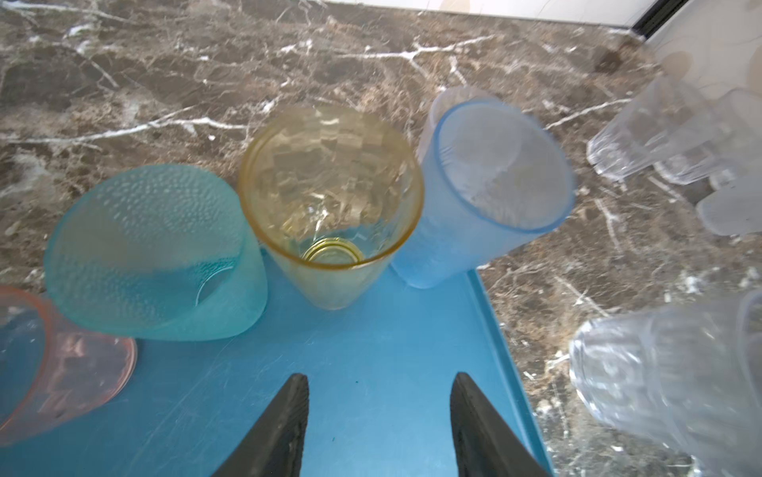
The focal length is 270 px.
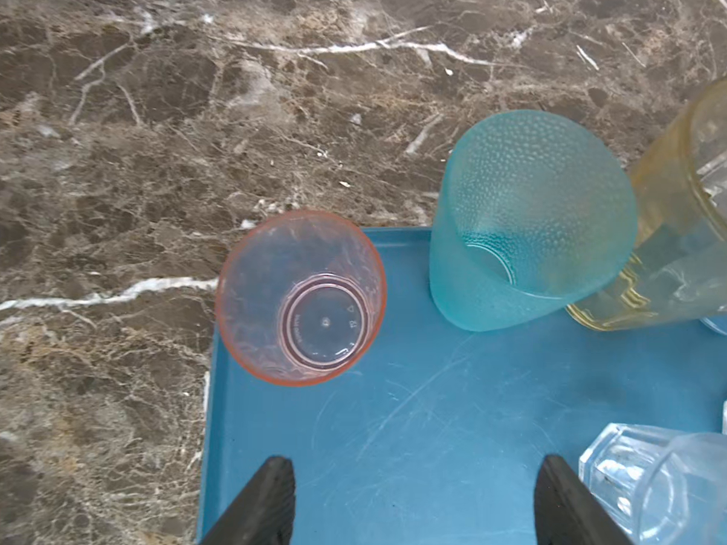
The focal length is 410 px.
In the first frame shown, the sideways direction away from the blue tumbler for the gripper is right.
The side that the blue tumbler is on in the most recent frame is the right.
